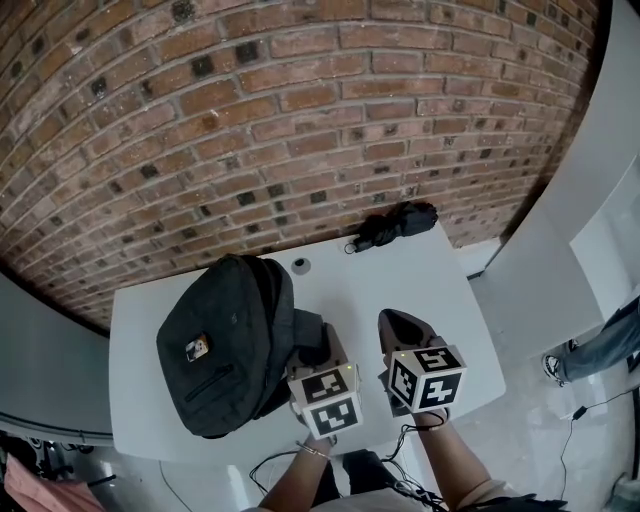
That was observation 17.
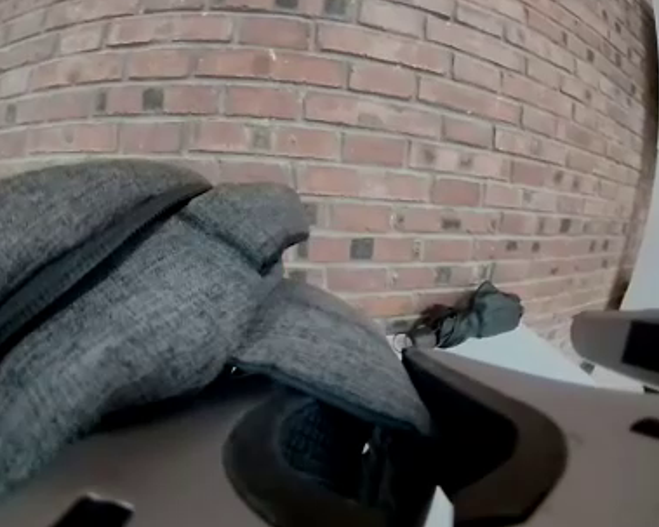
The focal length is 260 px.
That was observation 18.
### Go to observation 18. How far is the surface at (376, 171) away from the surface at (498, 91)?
around 0.30 m

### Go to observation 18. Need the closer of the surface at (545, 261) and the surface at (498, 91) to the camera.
the surface at (498, 91)

